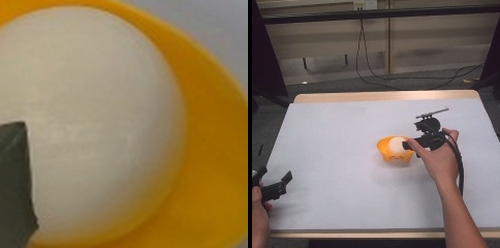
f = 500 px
**Question:** Report the depth value at the bowl seen at x=223, y=189. [inches] Format: JSON
**Answer:** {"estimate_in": 5.6}

**Question:** Straight-line distance, the surface at x=205, y=168 to the bowl seen at x=223, y=189, in inches? Format: JSON
**Answer:** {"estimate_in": 0.4}

**Question:** the camera and the ball seen at x=86, y=120 more than 3 in apart? Format: JSON
**Answer:** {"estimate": true}

**Question:** Depth-wise, which is further back, the surface at x=242, y=118 or the surface at x=219, y=49? Format: JSON
**Answer:** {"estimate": "surface at x=219, y=49"}

**Question:** How far from the camera would you say the surface at x=205, y=168 is, in inches? Format: JSON
**Answer:** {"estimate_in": 5.8}

**Question:** Out of the surface at x=198, y=168 and the surface at x=152, y=145, which one is the farther away? Format: JSON
**Answer:** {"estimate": "surface at x=198, y=168"}

